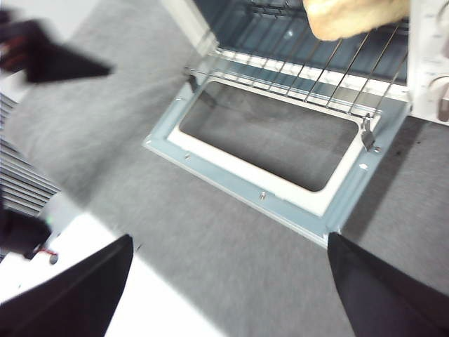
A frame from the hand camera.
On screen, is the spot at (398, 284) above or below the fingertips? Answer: In the shot, the spot at (398, 284) is below the fingertips.
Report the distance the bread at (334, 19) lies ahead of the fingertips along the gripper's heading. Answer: Along the tool axis, the bread at (334, 19) sits beyond the tool tip by 20.7 cm.
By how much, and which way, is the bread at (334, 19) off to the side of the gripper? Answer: The lateral shift required before the jaws line up with the bread at (334, 19) is 9.2 cm to the right.
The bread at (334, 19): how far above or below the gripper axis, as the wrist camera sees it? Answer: For the arm to point straight at the bread at (334, 19), its up/down shift in the gripper's own frame is 9.3 cm up.
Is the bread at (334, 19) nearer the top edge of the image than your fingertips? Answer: Yes.
